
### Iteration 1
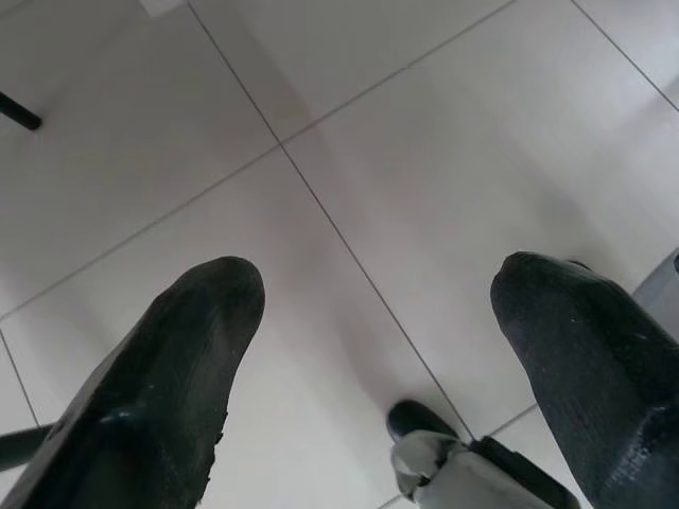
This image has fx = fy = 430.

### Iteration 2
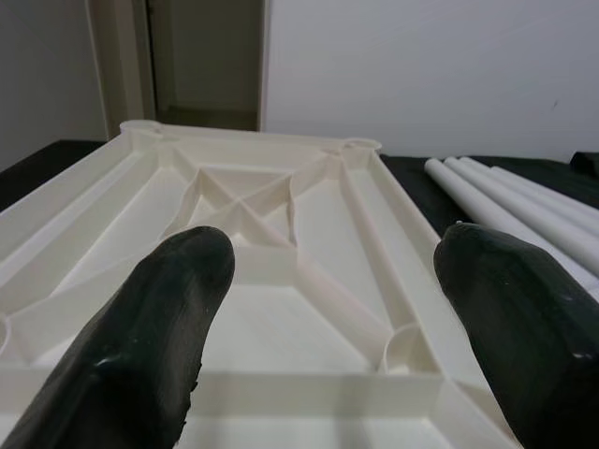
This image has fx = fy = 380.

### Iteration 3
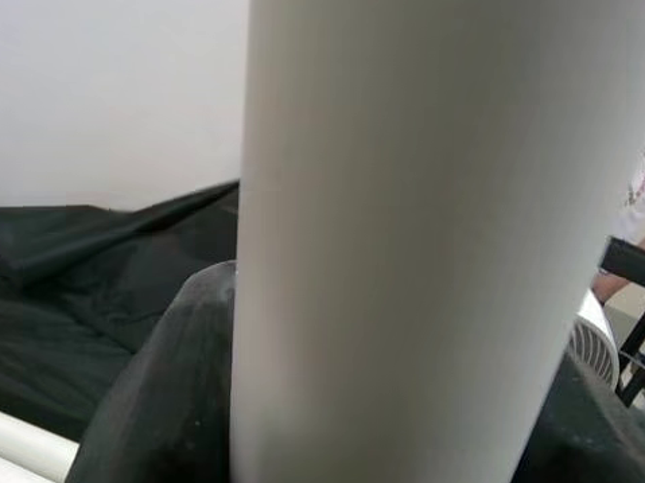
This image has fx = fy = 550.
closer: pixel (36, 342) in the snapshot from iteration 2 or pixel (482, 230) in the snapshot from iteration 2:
Pixel (482, 230) in the snapshot from iteration 2
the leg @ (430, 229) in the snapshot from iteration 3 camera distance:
5cm
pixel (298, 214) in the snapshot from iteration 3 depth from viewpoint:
5cm
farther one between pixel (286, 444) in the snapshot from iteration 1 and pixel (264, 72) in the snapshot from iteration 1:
Pixel (264, 72) in the snapshot from iteration 1
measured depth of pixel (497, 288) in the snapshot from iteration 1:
10cm
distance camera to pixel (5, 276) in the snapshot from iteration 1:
79cm
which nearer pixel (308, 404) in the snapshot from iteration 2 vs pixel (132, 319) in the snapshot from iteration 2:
Pixel (132, 319) in the snapshot from iteration 2
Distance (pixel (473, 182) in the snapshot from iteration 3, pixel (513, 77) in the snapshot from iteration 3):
1cm
